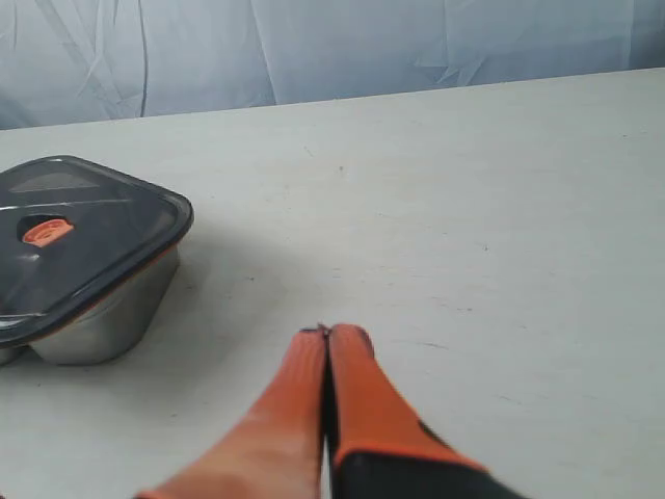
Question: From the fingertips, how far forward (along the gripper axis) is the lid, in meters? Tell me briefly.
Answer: Around 0.239 meters forward.

